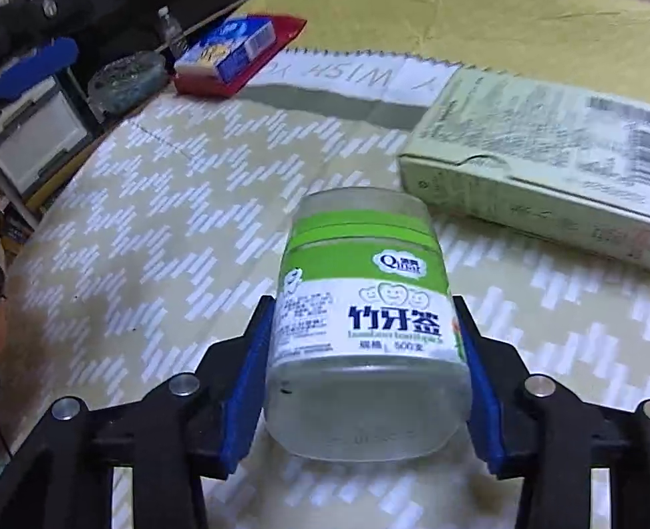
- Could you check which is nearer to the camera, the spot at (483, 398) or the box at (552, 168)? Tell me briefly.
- Should be the spot at (483, 398).
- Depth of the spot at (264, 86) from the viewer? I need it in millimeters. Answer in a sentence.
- The depth is 291 mm.
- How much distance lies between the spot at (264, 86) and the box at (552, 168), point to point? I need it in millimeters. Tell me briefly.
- approx 229 mm
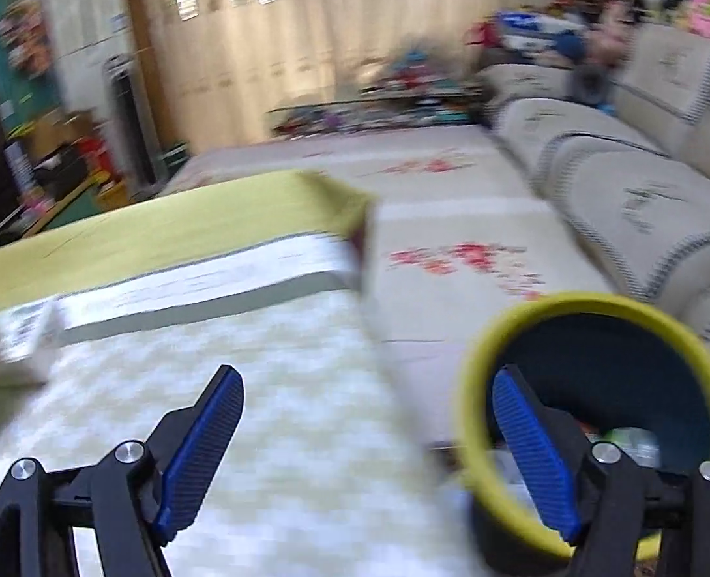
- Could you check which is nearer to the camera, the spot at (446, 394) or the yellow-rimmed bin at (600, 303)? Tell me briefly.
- Should be the yellow-rimmed bin at (600, 303).
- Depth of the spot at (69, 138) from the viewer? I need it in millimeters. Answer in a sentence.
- The depth is 1735 mm.
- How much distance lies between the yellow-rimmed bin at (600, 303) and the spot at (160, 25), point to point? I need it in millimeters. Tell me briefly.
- approx 3023 mm
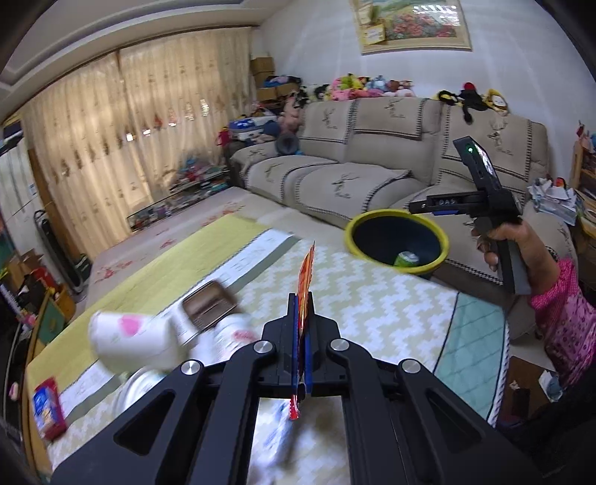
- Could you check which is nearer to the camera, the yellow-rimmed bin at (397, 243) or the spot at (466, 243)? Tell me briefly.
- Should be the yellow-rimmed bin at (397, 243).
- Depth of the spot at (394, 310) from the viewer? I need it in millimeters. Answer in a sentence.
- The depth is 257 mm.
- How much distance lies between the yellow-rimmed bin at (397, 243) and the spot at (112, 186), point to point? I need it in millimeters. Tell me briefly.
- approx 2843 mm
